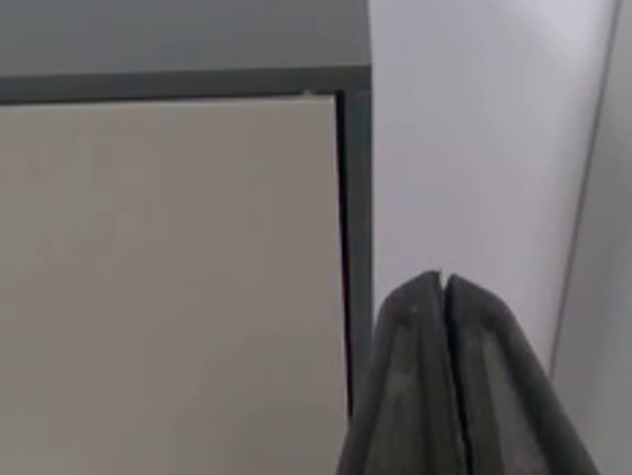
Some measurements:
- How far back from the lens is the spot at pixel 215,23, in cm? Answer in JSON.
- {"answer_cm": 35.4}
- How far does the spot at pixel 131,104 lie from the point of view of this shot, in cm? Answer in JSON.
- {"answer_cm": 33.0}
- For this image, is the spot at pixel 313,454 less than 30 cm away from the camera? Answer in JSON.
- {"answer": false}
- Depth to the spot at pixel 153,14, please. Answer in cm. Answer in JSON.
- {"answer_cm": 36.1}
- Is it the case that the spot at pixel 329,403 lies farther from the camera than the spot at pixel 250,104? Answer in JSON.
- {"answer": true}
